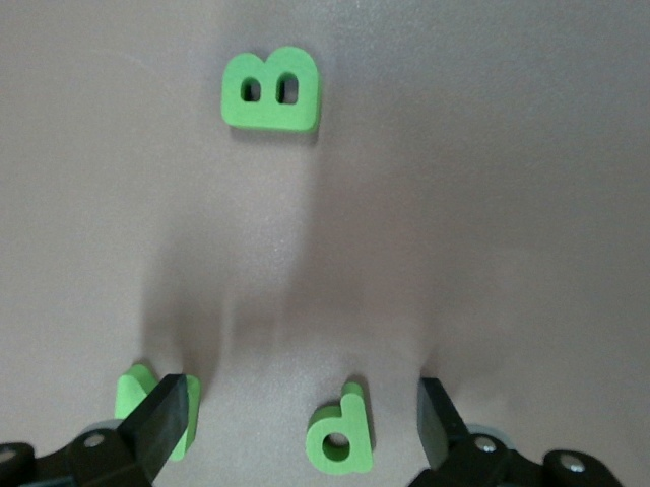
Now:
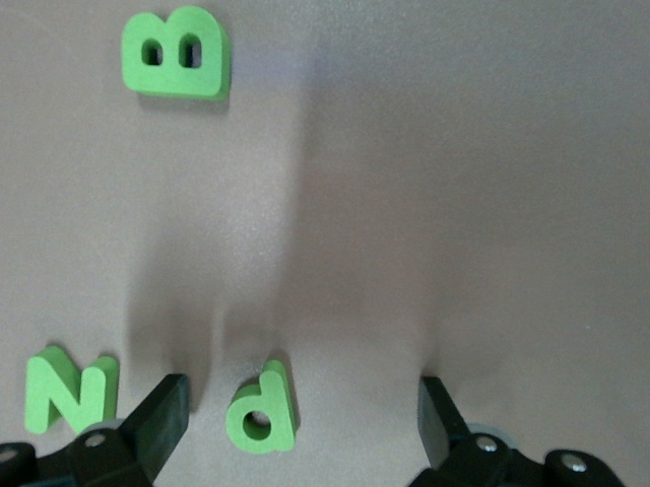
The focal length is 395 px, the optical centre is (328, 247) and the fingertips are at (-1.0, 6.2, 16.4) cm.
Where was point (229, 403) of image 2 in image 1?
[309, 424]
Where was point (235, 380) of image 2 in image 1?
[311, 402]
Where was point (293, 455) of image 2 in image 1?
[368, 476]
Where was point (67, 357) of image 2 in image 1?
[152, 375]
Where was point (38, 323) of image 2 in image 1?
[125, 342]
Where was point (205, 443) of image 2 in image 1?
[284, 465]
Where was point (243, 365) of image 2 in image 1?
[320, 387]
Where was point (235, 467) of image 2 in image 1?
out of view
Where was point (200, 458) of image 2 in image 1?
[277, 478]
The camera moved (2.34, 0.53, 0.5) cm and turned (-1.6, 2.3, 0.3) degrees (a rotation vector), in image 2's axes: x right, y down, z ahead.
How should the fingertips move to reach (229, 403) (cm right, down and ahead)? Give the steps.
In image 1: (309, 424)
Lens distortion: small
Without the rotation = (309, 424) rotated by (1.6, -2.3, -0.3) degrees = (294, 412)
Shift in x = 294 - 229 = 65 px
Pixels from centre = 294 - 328 = -34 px
Depth = (focal length × move right - pixels from centre × move ahead) / shift = (395 × 2.34 - (-34) × 0.5) / 65 = (924.3 - (-17)) / 65 = 941.3 / 65 = 14.5 cm
Right of the camera = (x - centre x) × depth / focal length = (229 - 328) × 14.5 / 395 = -3.6 cm
Down from the camera = (y - centre y) × depth / focal length = (403 - 247) × 14.5 / 395 = 5.7 cm
Offset = (right, down, depth) - fingertips = (-3.6, 5.7, 14.5) - (-1.0, 6.2, 16.4) = (-2.6, -0.5, -1.9) cm
If I closed now, would that point be between the fingertips? maybe
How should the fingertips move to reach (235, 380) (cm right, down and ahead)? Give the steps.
In image 1: (311, 402)
Lens distortion: small
Without the rotation = (311, 402) rotated by (1.6, -2.3, -0.3) degrees = (296, 390)
Shift in x = 296 - 235 = 61 px
Pixels from centre = 296 - 328 = -32 px
Depth = (focal length × move right - pixels from centre × move ahead) / shift = (395 × 2.34 - (-32) × 0.5) / 61 = (924.3 - (-16)) / 61 = 940.3 / 61 = 15.4 cm
Right of the camera = (x - centre x) × depth / focal length = (235 - 328) × 15.4 / 395 = -3.6 cm
Down from the camera = (y - centre y) × depth / focal length = (380 - 247) × 15.4 / 395 = 5.2 cm
Offset = (right, down, depth) - fingertips = (-3.6, 5.2, 15.4) - (-1.0, 6.2, 16.4) = (-2.6, -1.0, -1.0) cm
If I closed now, would that point be between the fingertips? maybe
